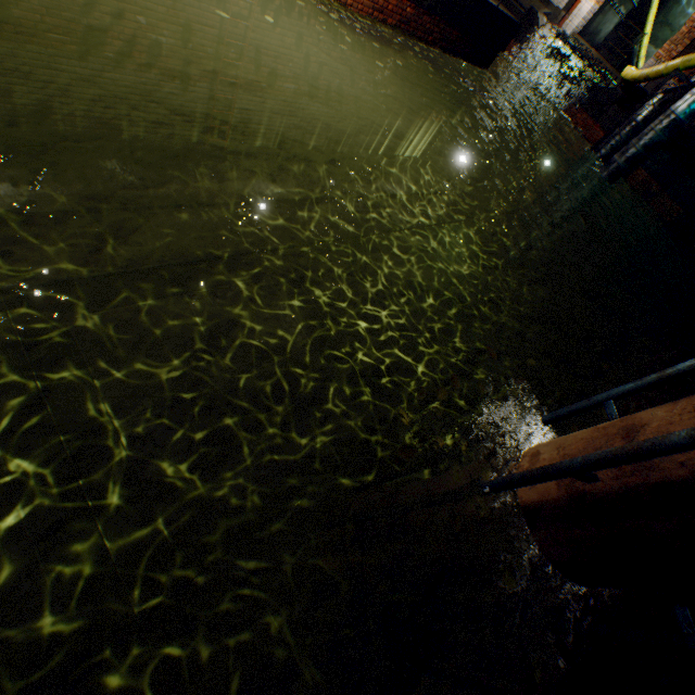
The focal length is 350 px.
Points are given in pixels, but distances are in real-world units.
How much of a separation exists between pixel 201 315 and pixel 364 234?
5504 mm

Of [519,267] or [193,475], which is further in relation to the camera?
[519,267]

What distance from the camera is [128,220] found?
6570 mm

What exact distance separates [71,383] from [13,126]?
4288 millimetres

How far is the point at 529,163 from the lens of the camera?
1477 centimetres

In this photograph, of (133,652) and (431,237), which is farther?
(431,237)

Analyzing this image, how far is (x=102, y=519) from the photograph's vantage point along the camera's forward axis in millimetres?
4516

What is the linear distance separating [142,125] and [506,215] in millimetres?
14051

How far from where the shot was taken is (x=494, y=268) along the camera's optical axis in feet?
44.8

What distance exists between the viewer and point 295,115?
327 inches

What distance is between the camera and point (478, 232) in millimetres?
14281

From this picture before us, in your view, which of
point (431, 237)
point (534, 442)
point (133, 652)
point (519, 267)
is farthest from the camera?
point (519, 267)

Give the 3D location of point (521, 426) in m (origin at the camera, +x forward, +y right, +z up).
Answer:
(3.36, 1.69, -0.76)

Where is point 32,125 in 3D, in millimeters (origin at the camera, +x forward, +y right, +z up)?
(5672, -5149, 3625)

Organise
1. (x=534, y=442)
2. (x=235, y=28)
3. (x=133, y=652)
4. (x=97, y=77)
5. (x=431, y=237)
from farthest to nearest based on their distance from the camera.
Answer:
1. (x=431, y=237)
2. (x=534, y=442)
3. (x=235, y=28)
4. (x=97, y=77)
5. (x=133, y=652)

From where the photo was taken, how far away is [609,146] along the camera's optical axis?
12.0 meters

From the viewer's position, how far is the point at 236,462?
576 centimetres

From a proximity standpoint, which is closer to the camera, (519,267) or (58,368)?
(58,368)

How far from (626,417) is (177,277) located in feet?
23.1

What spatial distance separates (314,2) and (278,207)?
3835mm

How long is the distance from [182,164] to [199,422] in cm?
546

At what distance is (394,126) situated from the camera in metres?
10.6

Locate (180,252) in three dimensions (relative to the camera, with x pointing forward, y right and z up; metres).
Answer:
(6.92, -3.32, 1.89)
